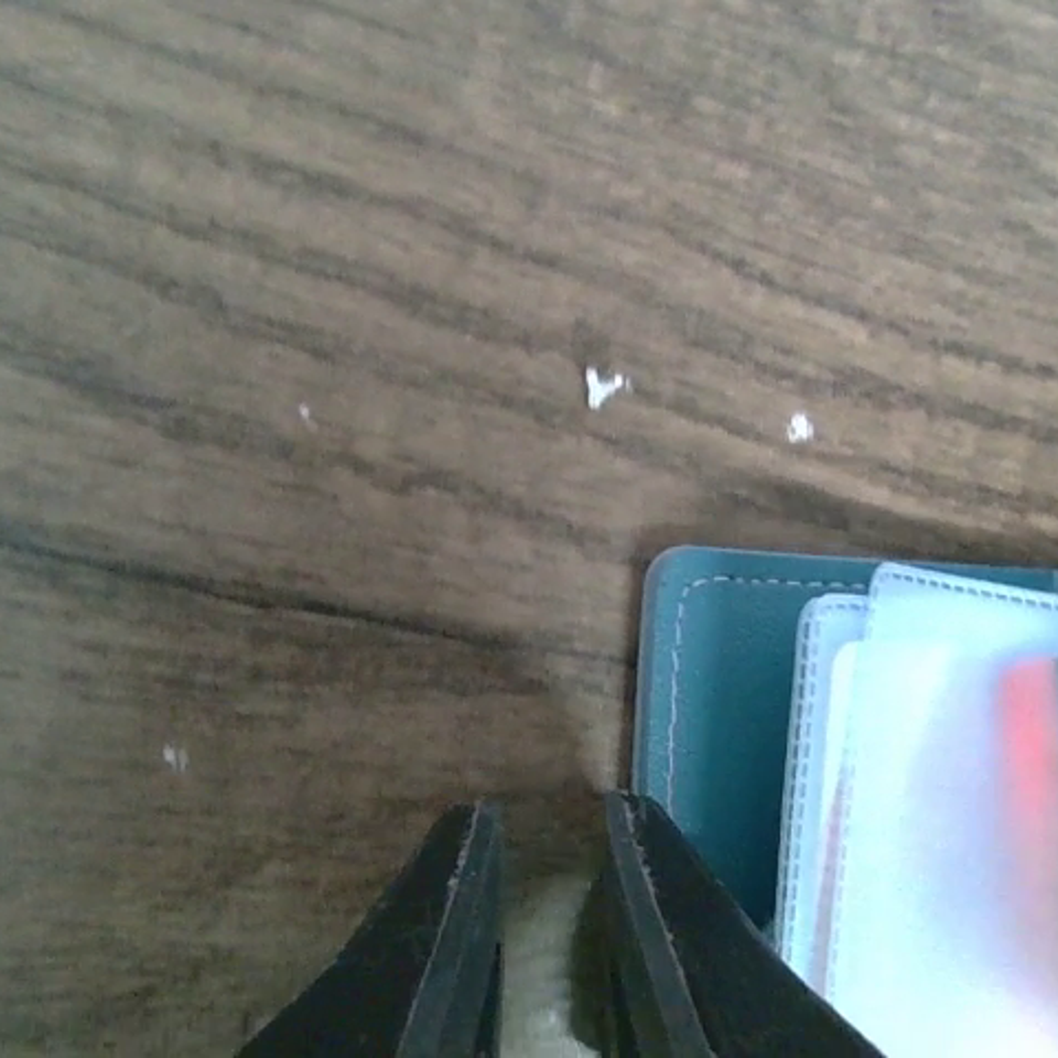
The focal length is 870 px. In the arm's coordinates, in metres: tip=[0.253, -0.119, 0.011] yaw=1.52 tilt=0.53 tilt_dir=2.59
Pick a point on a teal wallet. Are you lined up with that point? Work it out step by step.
Teal wallet: at (719, 607)
Where the gripper would land: (542, 837)
Gap right in the image ≈ 0.021 m
Gap up in the image ≈ 0.026 m
Image right, in the arm's axes = (cos(yaw), sin(yaw)) = (cos(1.52), sin(1.52)) = (0.051, 0.999)
Image up, in the arm's axes = (-sin(yaw), cos(yaw)) = (-0.999, 0.051)
Move = gap right · image right + gap up · image up = 0.021 · (0.051, 0.999) + 0.026 · (-0.999, 0.051) = (-0.025, 0.022) m
New position = tip + move = (0.253, -0.119) + (-0.025, 0.022) = (0.228, -0.097) m
Length of the move = √((-0.025)² + 0.022²) = 0.033 m
Lined up (within 0.02 m)? 0.033 ≥ 0.02, so no
